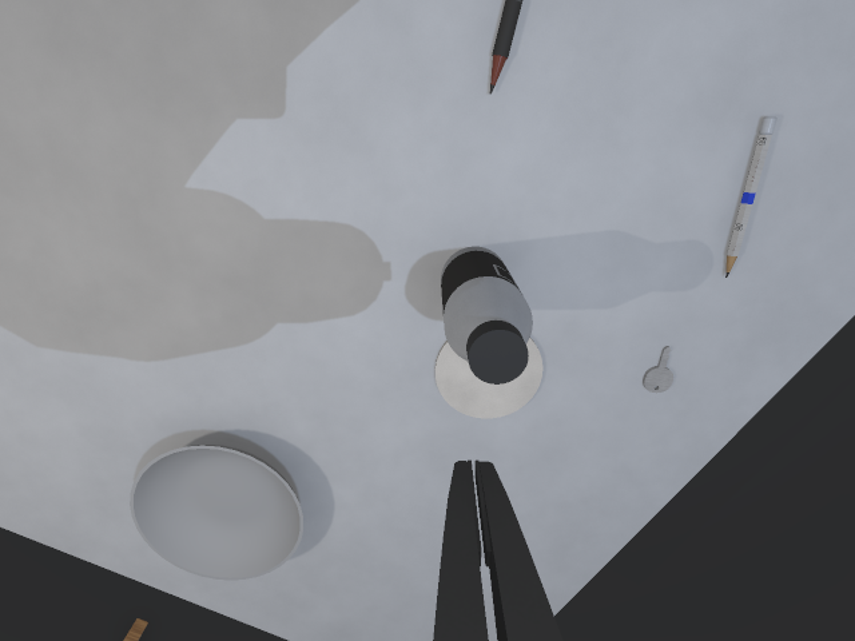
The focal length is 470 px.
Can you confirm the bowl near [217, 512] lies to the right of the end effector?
No
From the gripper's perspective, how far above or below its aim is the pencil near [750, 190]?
5.5 cm up relative to the gripper axis.
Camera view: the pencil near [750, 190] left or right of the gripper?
right
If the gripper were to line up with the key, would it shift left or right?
Hmm, right.
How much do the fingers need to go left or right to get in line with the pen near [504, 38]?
That's 3.2 cm to the right.
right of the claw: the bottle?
Yes
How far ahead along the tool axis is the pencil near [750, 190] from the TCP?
About 24.3 cm along the axis.
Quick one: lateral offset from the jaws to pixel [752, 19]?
19.2 cm to the right, roughly.
